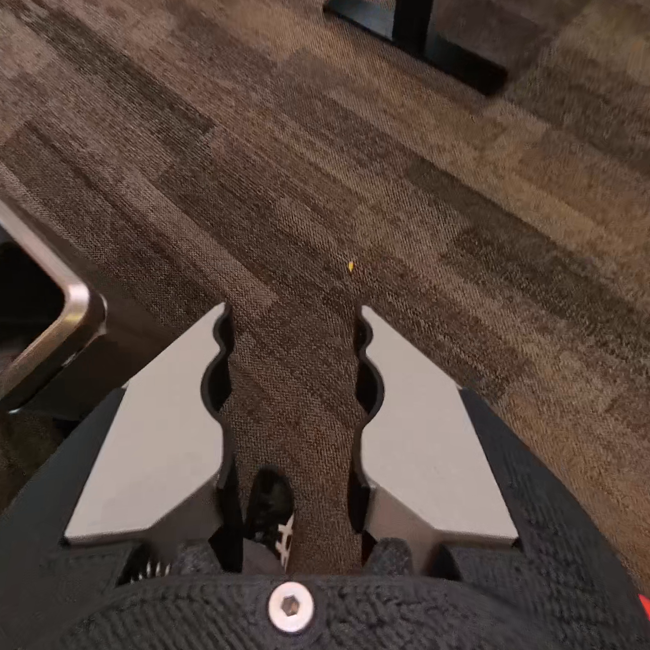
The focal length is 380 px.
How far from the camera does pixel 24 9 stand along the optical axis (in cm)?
128.2

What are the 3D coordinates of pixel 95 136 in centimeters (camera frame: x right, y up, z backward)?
(-67.6, 54.5, -108.4)

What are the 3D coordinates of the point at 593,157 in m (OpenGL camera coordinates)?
(0.612, 0.384, -0.961)

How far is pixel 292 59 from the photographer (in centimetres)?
112.4

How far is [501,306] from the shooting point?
2.820ft

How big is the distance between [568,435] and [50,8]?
197.0 cm

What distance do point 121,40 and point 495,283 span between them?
4.388 feet

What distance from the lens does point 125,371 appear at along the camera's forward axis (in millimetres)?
627

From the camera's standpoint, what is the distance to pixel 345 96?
106.9 centimetres

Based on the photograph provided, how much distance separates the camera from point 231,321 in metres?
0.131

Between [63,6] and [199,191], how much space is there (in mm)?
951

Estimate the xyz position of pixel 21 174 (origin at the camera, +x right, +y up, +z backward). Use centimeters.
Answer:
(-89.3, 43.7, -106.0)

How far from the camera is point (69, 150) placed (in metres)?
1.076

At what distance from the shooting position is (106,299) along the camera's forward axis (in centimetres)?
55.9

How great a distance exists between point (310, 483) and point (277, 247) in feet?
1.801

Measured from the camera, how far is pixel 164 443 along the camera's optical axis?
7.5 centimetres

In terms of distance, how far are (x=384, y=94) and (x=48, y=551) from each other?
1.210 m
